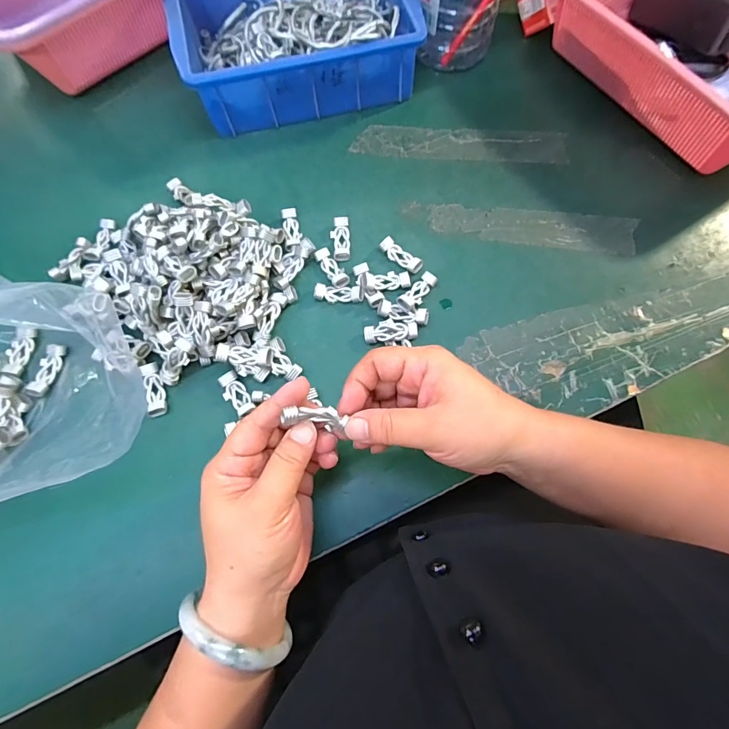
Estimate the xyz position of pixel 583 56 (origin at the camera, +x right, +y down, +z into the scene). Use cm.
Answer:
(24.2, -34.0, 41.4)

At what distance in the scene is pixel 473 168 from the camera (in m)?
0.408

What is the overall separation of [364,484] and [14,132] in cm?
54.1

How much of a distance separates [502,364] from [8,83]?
2.119ft

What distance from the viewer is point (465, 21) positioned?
414 millimetres

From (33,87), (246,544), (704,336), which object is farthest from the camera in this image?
(33,87)

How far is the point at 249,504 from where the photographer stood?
226 mm

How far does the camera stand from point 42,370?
1.156ft

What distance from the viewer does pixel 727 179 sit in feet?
1.297

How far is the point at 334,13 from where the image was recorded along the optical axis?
390mm

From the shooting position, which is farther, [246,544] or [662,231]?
[662,231]

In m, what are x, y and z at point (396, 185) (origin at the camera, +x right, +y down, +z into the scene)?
(0.034, -0.187, 0.407)

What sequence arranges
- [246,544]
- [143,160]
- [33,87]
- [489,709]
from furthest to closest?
1. [33,87]
2. [143,160]
3. [246,544]
4. [489,709]

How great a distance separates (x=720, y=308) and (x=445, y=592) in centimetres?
36.4

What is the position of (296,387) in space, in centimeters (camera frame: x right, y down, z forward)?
(-4.2, 1.4, 25.3)

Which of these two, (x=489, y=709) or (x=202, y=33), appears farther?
(x=202, y=33)

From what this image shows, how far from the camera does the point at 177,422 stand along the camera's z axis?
34.3cm

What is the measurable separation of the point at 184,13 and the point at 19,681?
585 mm

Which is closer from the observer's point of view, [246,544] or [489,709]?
[489,709]

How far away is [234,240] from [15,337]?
205 mm

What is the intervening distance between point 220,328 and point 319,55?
0.936 ft

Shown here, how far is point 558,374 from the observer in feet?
1.105

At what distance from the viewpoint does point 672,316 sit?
34.8cm
